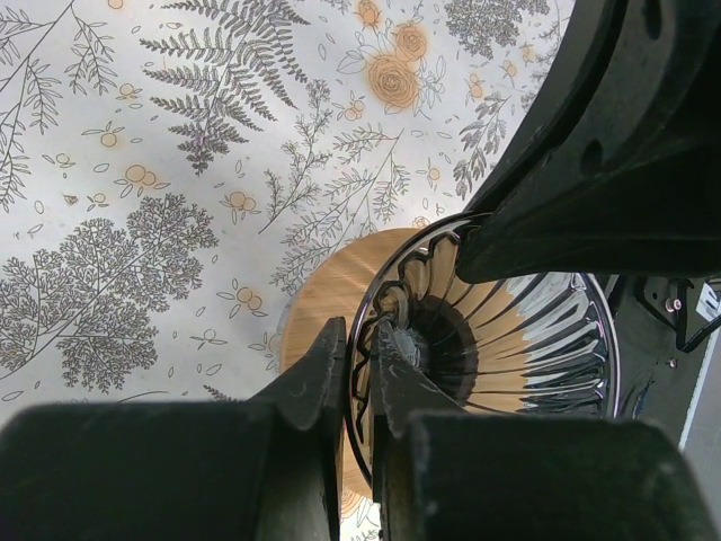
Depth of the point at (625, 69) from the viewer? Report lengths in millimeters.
75 mm.
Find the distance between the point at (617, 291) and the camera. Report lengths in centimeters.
40.0 cm.
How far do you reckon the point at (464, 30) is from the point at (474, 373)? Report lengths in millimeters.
306 mm.
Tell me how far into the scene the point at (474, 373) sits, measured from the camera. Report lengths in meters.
0.196 m.
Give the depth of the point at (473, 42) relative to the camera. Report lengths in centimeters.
37.1 cm.
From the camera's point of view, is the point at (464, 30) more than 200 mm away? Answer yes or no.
Yes.
